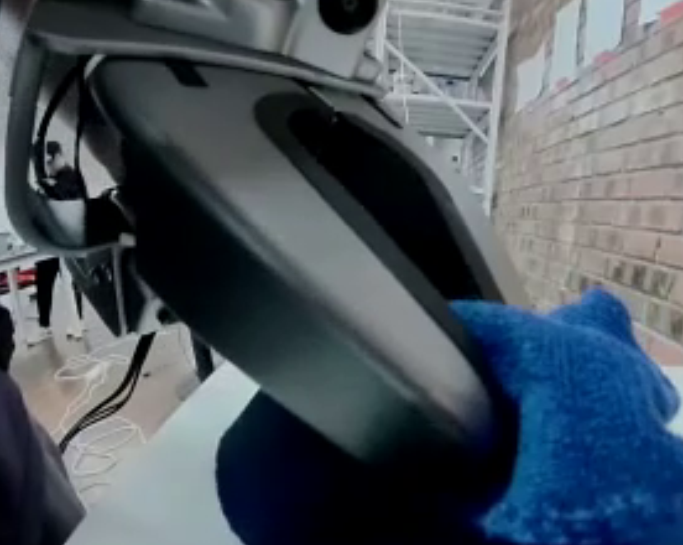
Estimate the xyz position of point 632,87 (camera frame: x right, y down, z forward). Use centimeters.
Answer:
(57.7, -45.2, 65.1)

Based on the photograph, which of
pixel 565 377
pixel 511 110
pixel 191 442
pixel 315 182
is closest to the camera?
pixel 565 377

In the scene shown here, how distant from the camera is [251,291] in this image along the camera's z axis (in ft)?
0.225

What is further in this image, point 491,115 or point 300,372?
point 491,115

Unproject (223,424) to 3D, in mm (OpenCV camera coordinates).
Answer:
(-69, 80, 204)

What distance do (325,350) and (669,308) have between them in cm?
68.7

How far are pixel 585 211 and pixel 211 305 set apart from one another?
39.66 inches

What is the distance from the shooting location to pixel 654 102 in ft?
1.876

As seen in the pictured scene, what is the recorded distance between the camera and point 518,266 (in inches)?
54.24

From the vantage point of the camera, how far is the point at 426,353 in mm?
61

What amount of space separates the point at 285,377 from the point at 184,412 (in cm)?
18.4

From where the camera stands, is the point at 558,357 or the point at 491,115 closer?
the point at 558,357

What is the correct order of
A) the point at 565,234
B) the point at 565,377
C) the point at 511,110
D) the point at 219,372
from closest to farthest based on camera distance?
1. the point at 565,377
2. the point at 219,372
3. the point at 565,234
4. the point at 511,110

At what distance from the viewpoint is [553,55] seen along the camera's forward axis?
1136 mm

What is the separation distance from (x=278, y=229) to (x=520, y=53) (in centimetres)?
191.5

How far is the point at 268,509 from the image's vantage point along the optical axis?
82mm

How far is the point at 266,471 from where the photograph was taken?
84 millimetres

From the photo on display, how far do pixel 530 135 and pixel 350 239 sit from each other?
152.9cm

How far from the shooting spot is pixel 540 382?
56 millimetres

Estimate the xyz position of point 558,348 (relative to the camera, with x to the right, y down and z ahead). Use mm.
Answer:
(38, 12, 58)

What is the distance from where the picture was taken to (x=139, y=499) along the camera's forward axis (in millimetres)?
146

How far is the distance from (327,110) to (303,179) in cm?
5.2

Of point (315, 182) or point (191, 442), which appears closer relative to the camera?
point (315, 182)
